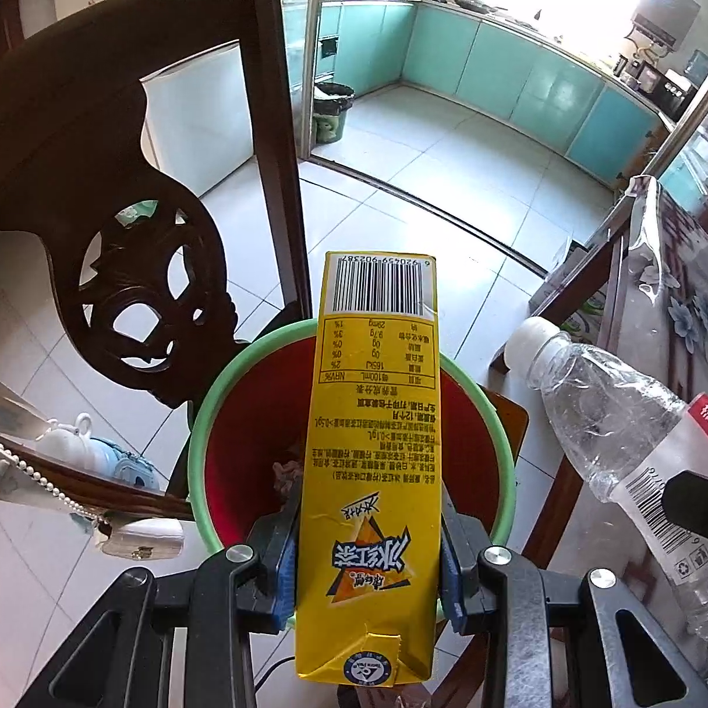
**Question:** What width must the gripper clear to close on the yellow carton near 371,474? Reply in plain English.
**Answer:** The real-world width of the yellow carton near 371,474 is close to 3 centimetres.

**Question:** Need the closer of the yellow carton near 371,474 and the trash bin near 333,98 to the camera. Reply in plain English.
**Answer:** Looking at the yellow carton near 371,474 and the trash bin near 333,98, what sits nearer the lens is the yellow carton.

